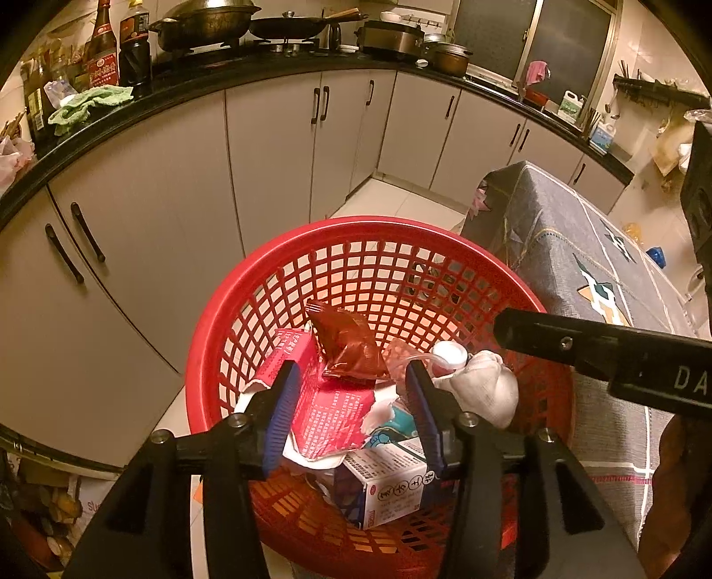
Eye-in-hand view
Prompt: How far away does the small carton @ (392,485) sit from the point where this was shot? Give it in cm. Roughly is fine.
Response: About 11 centimetres from the camera.

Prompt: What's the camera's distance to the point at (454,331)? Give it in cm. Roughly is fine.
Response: It's 21 centimetres away.

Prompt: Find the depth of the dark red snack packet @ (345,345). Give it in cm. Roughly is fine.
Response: The dark red snack packet @ (345,345) sits about 17 centimetres away.

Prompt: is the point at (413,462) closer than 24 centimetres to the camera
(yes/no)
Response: Yes

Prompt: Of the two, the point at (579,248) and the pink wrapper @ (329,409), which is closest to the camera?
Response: The pink wrapper @ (329,409) is closer to the camera.

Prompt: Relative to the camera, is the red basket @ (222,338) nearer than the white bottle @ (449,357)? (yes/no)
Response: Yes

